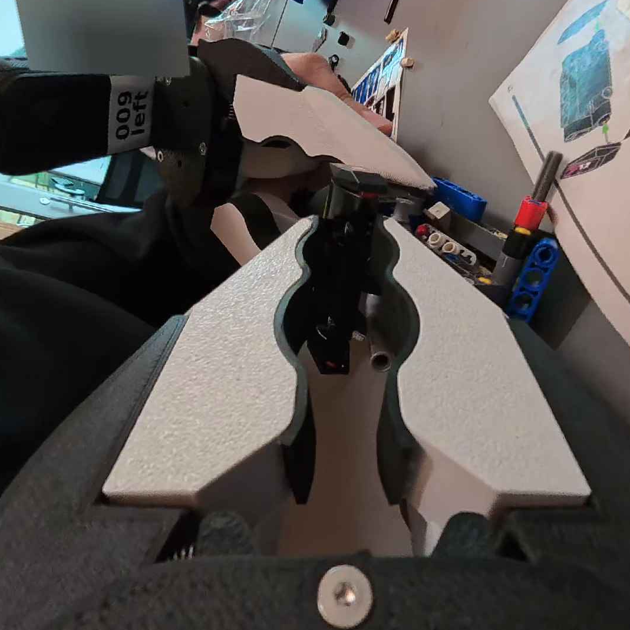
The surface at (540, 366) sits 8 cm from the camera.
Out of the surface at (320, 76) and the surface at (184, 368), closest to the camera is the surface at (184, 368).
The actual distance between the surface at (540, 366) and the surface at (320, 76) is close to 19 cm.
The distance of the surface at (386, 348) from the surface at (327, 109) is about 9 cm.
Measured from the camera, the surface at (371, 401) is 25 cm away.
From the lens, the surface at (327, 109) is about 17 cm away.
